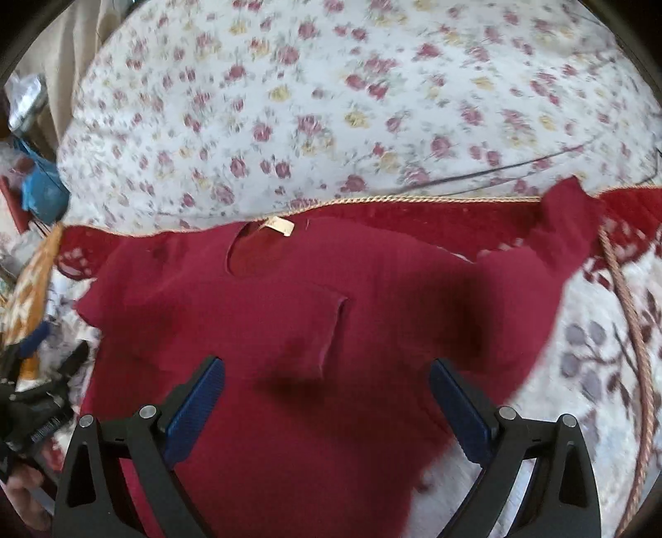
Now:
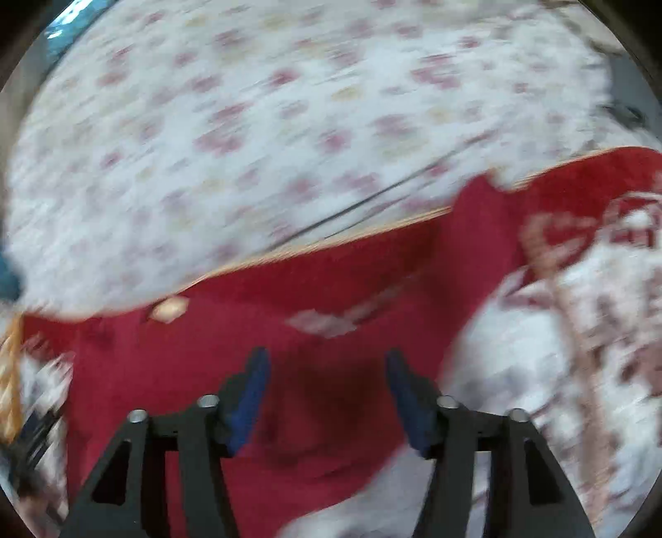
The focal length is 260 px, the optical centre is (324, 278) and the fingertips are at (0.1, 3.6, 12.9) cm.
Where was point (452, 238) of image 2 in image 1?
[552, 219]
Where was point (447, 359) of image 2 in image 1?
[553, 306]
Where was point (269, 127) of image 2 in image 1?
[415, 88]
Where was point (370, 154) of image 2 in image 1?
[497, 136]
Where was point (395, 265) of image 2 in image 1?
[511, 228]
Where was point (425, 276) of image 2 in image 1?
[534, 241]
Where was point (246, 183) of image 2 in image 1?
[389, 127]
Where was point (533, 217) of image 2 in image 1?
[604, 221]
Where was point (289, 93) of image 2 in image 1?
[434, 66]
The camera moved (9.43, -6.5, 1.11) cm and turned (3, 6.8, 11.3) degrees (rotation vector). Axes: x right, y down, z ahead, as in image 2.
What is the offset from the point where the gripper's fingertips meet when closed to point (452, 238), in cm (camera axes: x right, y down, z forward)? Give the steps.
Match in image 1: (552, 219)
Lens distortion: too large to triangulate
Depth by eye ≈ 23.3 cm
Right of the camera ≈ 12.6 cm
Down from the camera ≈ -4.0 cm
From the fingertips = (right, down, depth) - fingertips = (12.6, -4.0, 23.3) - (0.1, 3.6, 12.9) = (12.5, -7.6, 10.4) cm
Between the fingers? no
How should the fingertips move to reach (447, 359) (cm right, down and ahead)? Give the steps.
Match in image 1: (553, 306)
Lens distortion: too large to triangulate
Depth by eye ≈ 16.2 cm
Right of the camera ≈ 8.6 cm
Down from the camera ≈ 5.7 cm
From the fingertips = (right, down, depth) - fingertips = (8.6, 5.7, 16.2) - (0.1, 3.6, 12.9) = (8.5, 2.1, 3.3) cm
Between the fingers? no
